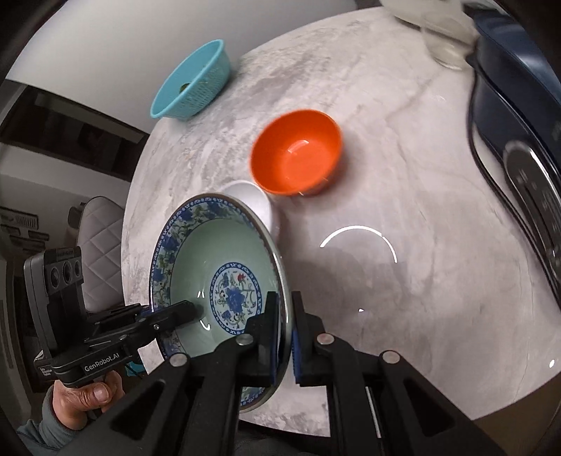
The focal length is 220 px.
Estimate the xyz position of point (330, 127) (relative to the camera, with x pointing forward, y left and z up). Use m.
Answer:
(0.211, -0.056, 0.128)

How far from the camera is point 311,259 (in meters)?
0.24

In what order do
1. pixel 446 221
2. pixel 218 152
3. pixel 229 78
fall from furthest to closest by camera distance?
1. pixel 229 78
2. pixel 218 152
3. pixel 446 221

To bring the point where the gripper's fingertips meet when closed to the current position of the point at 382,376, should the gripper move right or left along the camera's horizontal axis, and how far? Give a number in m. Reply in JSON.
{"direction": "right", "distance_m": 0.033}

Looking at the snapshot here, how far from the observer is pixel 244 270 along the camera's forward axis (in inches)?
5.70

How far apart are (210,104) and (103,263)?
74.2cm

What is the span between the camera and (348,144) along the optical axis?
24.2cm

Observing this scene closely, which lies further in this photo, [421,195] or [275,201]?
[275,201]

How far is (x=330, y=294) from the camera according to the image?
0.23 metres

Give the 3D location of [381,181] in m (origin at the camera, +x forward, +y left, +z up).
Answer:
(0.216, -0.114, 0.068)

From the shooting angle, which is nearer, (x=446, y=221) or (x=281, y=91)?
(x=446, y=221)

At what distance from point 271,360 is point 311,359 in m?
0.01

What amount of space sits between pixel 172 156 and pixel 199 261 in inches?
16.41

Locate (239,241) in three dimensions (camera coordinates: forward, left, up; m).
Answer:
(0.146, 0.028, 0.000)

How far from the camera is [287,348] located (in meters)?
0.09

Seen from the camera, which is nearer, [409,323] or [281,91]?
[409,323]

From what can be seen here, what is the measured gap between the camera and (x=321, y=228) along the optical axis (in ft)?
0.80

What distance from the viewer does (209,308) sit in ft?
0.54

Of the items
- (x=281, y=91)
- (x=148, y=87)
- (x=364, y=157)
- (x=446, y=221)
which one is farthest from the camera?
(x=148, y=87)

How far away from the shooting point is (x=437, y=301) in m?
0.17

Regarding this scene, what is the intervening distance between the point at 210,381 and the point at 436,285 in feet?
0.71

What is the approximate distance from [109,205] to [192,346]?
88.4 centimetres

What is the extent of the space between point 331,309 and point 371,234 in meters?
0.09

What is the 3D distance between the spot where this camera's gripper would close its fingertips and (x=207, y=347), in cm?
9.0

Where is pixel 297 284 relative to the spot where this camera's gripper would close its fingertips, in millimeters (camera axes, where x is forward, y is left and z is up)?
(119, -19, -14)

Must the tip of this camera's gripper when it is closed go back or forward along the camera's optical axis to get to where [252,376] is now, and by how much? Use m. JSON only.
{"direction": "back", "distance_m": 0.068}

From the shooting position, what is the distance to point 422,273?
182 millimetres
